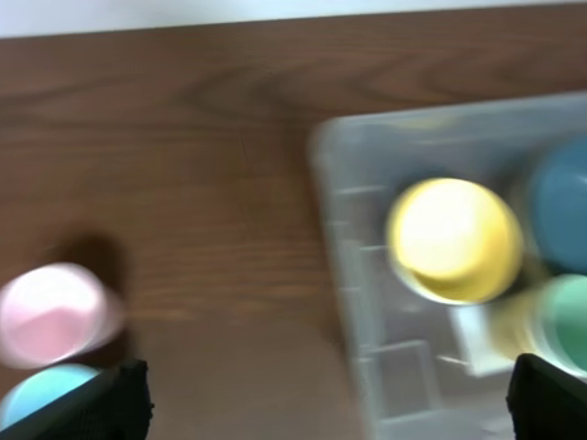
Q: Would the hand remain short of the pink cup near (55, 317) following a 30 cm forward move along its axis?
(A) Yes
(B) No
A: (B) No
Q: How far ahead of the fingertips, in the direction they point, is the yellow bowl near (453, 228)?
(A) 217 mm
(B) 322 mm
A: (B) 322 mm
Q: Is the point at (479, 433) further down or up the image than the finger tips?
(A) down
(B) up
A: (A) down
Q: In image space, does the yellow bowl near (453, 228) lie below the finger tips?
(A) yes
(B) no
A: (B) no
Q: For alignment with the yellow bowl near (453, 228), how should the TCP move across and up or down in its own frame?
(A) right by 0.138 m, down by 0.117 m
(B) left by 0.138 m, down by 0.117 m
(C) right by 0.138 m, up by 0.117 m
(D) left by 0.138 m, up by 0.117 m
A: (A) right by 0.138 m, down by 0.117 m
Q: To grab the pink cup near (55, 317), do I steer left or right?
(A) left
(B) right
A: (A) left
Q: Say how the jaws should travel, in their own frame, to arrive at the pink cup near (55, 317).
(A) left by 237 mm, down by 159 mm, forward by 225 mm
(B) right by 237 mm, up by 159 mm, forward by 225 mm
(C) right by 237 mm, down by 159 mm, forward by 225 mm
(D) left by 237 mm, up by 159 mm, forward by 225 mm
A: (A) left by 237 mm, down by 159 mm, forward by 225 mm
